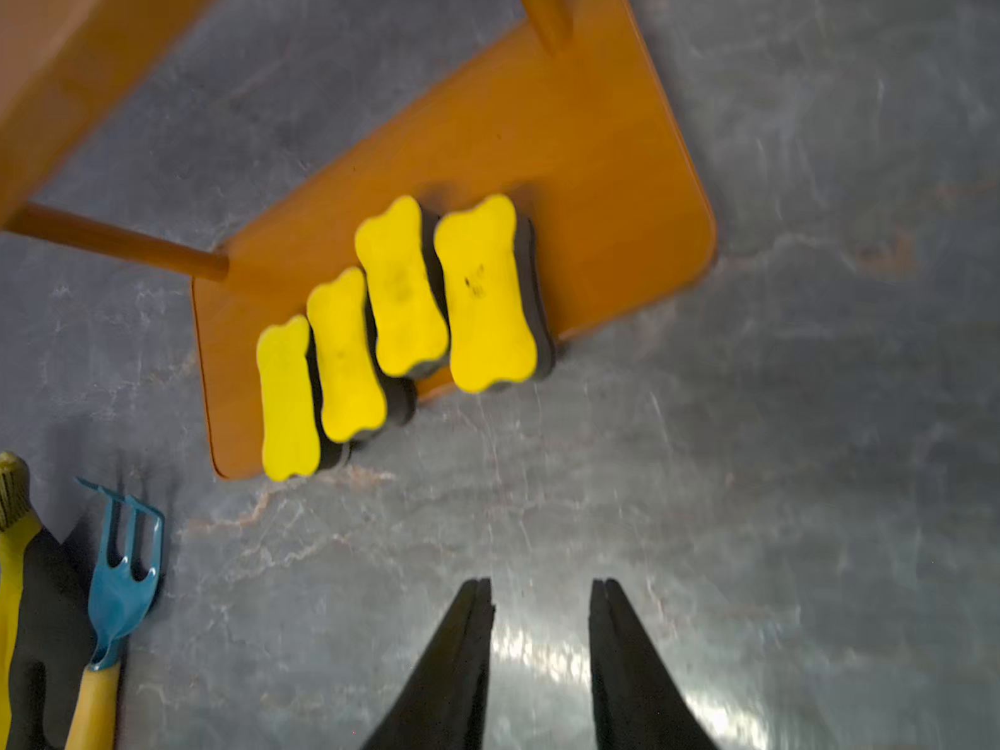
Robot: what's my move to the yellow eraser at (404, 280) in my own frame, on all axes? Use a full sentence.
I can touch the yellow eraser at (404, 280) with my fingertips by moving 57 millimeters to the left, 38 millimeters up and 115 millimeters forward.
